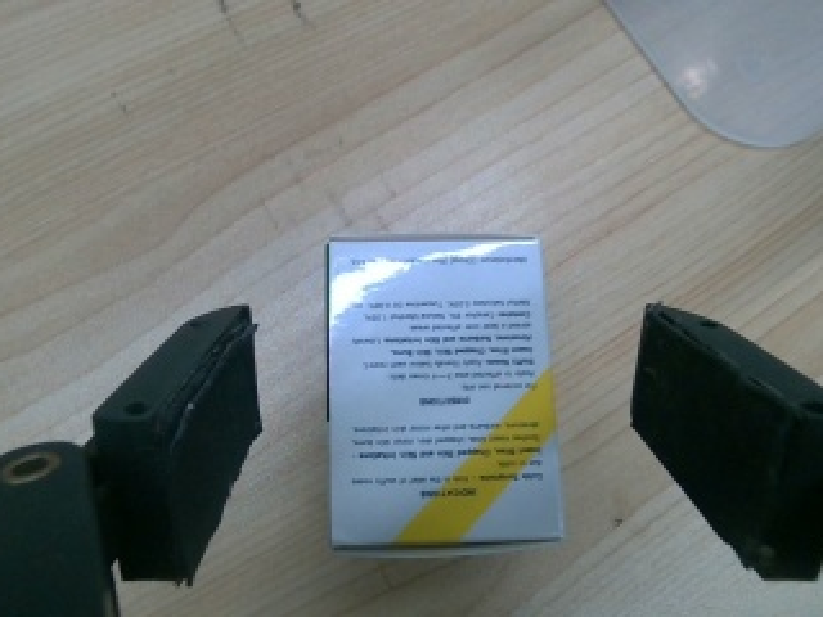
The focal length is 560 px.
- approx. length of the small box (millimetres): 62
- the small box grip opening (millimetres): 45
